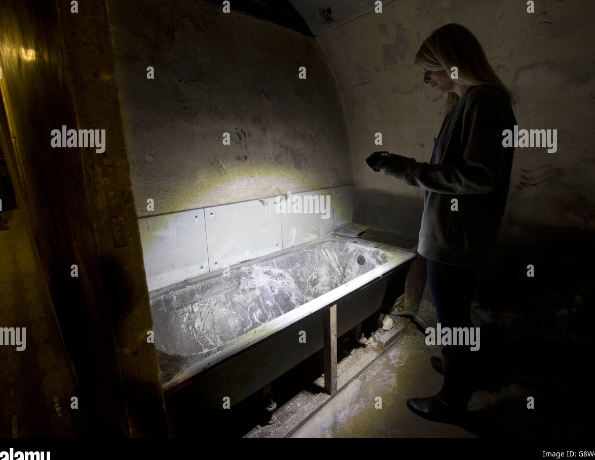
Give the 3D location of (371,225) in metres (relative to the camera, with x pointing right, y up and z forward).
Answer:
(0.88, 0.05, 3.62)

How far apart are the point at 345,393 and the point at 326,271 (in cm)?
120

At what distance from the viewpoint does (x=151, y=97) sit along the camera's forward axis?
2.18 m

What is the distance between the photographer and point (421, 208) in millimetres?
3129

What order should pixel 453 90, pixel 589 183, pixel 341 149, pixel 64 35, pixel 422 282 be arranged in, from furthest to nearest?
pixel 341 149
pixel 422 282
pixel 589 183
pixel 453 90
pixel 64 35

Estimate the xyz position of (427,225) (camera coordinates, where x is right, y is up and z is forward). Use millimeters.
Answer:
(704, 25, 1631)

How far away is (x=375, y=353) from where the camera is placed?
2587mm

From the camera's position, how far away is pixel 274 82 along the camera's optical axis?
2898mm

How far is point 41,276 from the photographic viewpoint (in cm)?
298

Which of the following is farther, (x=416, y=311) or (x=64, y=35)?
(x=416, y=311)

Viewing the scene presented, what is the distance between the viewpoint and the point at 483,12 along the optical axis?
7.36 ft

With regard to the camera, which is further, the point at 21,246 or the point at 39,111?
the point at 21,246

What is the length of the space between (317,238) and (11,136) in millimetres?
2681

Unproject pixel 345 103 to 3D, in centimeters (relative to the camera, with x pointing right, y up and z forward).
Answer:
(56, 147, 352)

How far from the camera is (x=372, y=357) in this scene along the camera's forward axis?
2.54 m

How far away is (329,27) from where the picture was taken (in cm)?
300

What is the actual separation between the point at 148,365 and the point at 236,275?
5.10ft

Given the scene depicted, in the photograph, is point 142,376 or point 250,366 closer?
point 142,376

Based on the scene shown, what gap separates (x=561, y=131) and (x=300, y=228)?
230 cm

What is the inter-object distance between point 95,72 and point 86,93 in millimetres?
64

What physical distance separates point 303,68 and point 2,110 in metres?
2.53

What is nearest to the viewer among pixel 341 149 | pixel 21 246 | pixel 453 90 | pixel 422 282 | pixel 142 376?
pixel 142 376

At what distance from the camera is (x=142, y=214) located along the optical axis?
219cm
